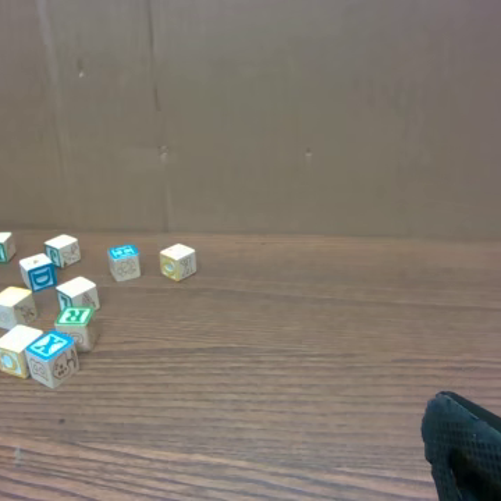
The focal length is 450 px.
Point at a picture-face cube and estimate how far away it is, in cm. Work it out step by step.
Pixel: (53, 362)
Opposite edges: (31, 375), (73, 343)
Apparent span = sqrt((73 - 31)^2 + (375 - 343)^2) = 53 px
Actual span ≈ 4.4 cm
Depth = focal length * actual span / apparent span = 450 * 4.4 / 53 = 37.4 cm
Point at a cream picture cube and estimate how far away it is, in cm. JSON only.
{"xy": [13, 306], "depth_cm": 43.4}
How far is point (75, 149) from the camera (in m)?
0.627
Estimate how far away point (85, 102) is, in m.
0.596
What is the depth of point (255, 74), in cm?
54.8
